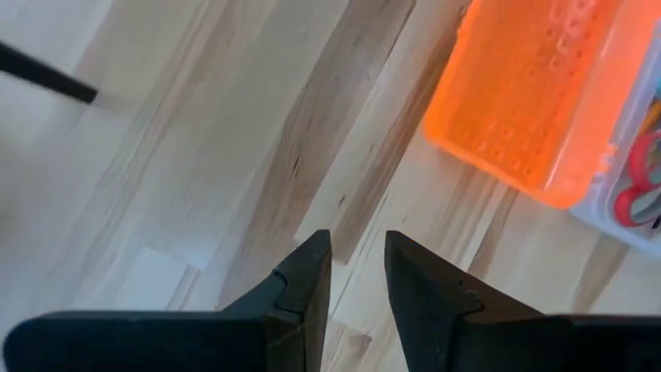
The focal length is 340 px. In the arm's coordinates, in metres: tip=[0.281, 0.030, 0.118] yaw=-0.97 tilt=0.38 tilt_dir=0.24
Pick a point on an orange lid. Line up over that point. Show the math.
Orange lid: at (537, 94)
Where the gripper would land: (322, 217)
Offset right in the picture ≈ 0.169 m
Offset up in the picture ≈ 0.093 m
Picture right, in the arm's axes = (cos(yaw), sin(yaw)) = (cos(-0.97), sin(-0.97)) = (0.565, -0.825)
Picture up, in the arm's axes = (-sin(yaw), cos(yaw)) = (0.825, 0.565)
Move = offset right * picture right + offset up * picture up = 0.169 * (0.565, -0.825) + 0.093 * (0.825, 0.565) = (0.172, -0.087) m
New position = tip + move = (0.281, 0.030) + (0.172, -0.087) = (0.453, -0.057) m
Length of the move = sqrt(0.172^2 + (-0.087)^2) = 0.193 m
Lined up before moving (within 0.02 m)? 0.193 >= 0.02, so no
